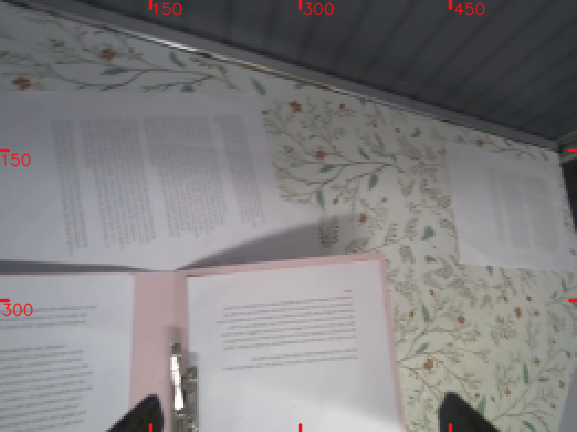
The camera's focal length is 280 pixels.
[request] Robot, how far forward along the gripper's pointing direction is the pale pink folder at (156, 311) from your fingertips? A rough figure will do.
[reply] 181mm
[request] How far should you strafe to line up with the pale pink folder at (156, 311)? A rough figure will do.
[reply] left: 151mm
